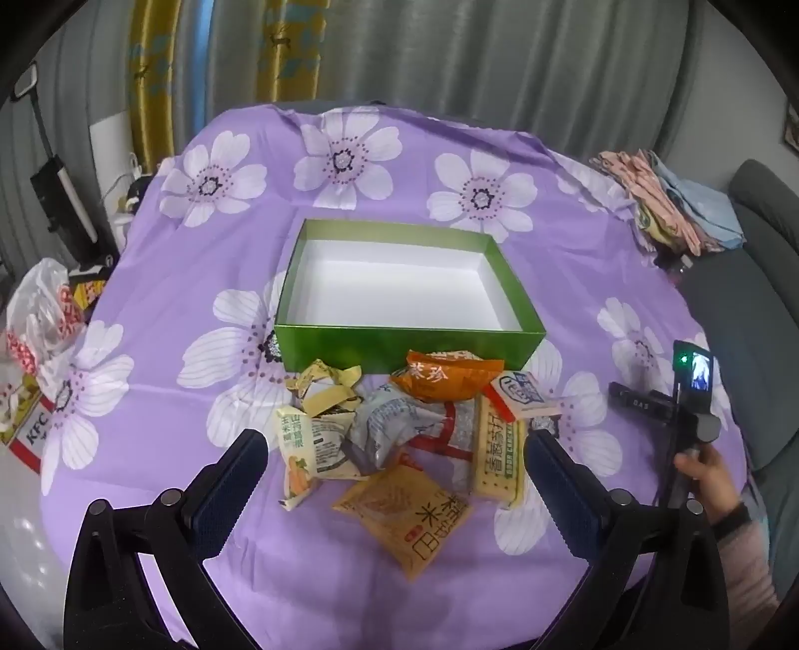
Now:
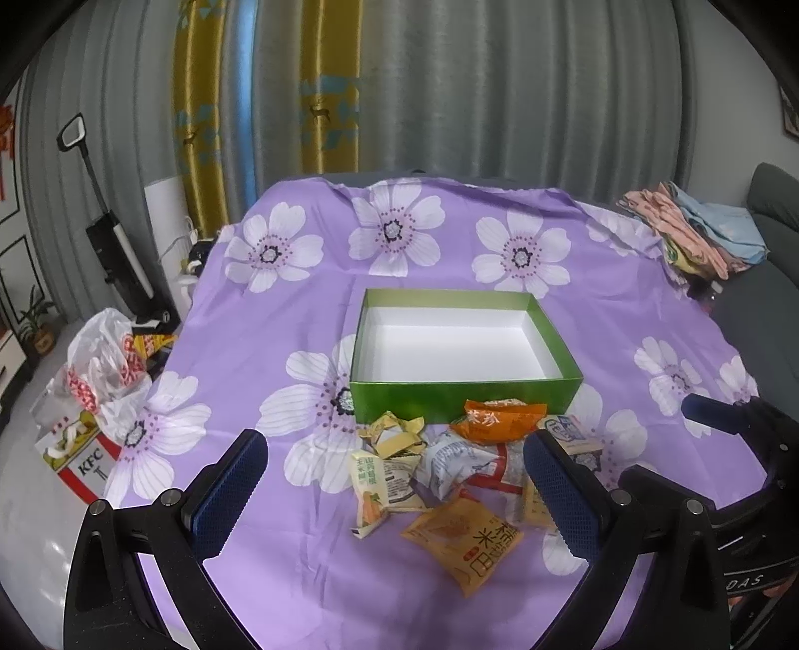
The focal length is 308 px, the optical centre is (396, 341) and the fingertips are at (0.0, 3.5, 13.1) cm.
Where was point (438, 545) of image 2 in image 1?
[375, 522]
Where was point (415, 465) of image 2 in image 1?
[349, 424]
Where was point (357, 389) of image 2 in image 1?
[285, 333]
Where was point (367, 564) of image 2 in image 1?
[298, 541]
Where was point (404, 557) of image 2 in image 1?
[338, 534]
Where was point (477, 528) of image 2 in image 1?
[420, 502]
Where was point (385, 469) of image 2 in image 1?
[313, 429]
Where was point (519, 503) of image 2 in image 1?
[468, 472]
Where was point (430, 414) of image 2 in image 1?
[368, 363]
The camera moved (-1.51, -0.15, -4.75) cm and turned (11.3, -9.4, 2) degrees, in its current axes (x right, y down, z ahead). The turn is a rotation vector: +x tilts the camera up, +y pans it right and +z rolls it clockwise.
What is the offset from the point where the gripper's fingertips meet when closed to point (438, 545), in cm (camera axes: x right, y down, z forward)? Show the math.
In image 1: (375, 522)
Lens distortion: too large to triangulate
Depth by eye ~ 21.3 cm
Right of the camera ~ 3.5 cm
Down from the camera ~ 16.8 cm
From the fingertips = (right, down, depth) - fingertips = (3.5, 16.8, 21.3) - (0.0, 3.5, 13.1) = (3.5, 13.3, 8.2) cm
Between the fingers? no
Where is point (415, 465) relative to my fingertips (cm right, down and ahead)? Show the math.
In image 1: (349, 424)
Lens distortion: too large to triangulate
Depth by eye ~ 29.1 cm
Right of the camera ~ 1.9 cm
Down from the camera ~ 12.4 cm
From the fingertips = (right, down, depth) - fingertips = (1.9, 12.4, 29.1) - (0.0, 3.5, 13.1) = (1.9, 8.9, 16.0) cm
Between the fingers? no
